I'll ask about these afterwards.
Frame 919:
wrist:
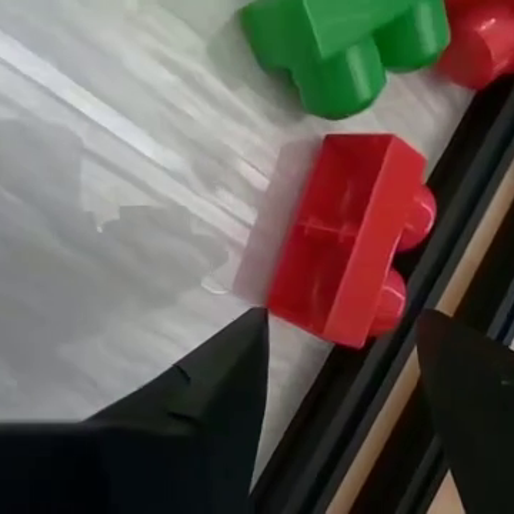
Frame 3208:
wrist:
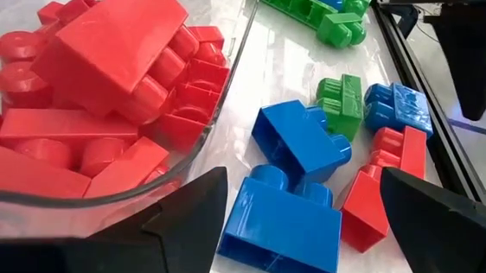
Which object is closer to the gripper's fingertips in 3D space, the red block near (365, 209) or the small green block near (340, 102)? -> the red block
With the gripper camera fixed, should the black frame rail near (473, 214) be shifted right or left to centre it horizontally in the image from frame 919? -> left
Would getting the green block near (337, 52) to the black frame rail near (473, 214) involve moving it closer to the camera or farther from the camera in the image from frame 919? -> farther
